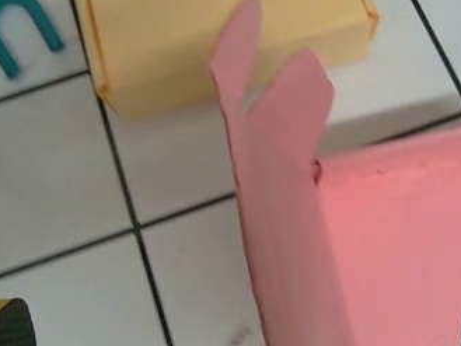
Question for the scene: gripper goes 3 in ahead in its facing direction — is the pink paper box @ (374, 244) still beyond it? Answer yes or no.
Yes
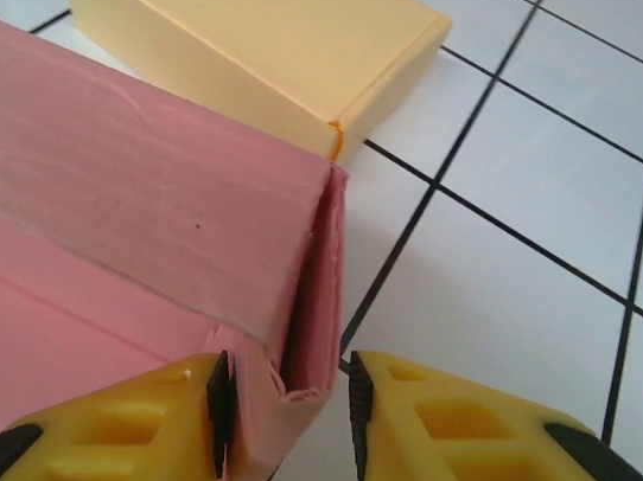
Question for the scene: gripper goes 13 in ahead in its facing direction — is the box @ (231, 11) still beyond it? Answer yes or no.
No
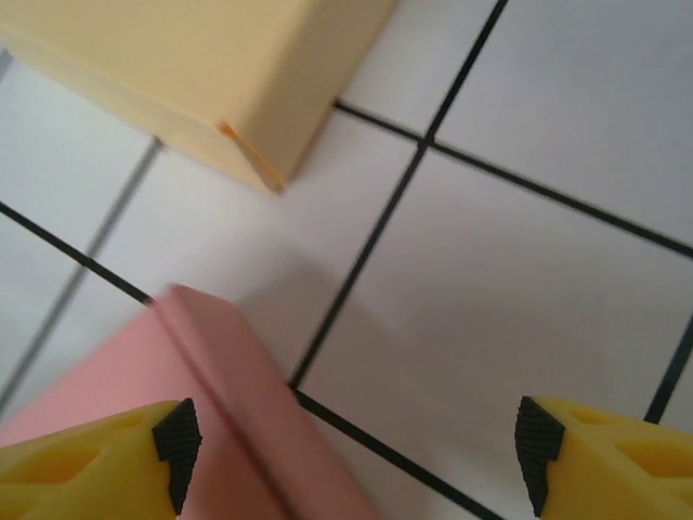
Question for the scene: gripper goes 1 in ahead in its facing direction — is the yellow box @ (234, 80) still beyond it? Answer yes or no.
Yes
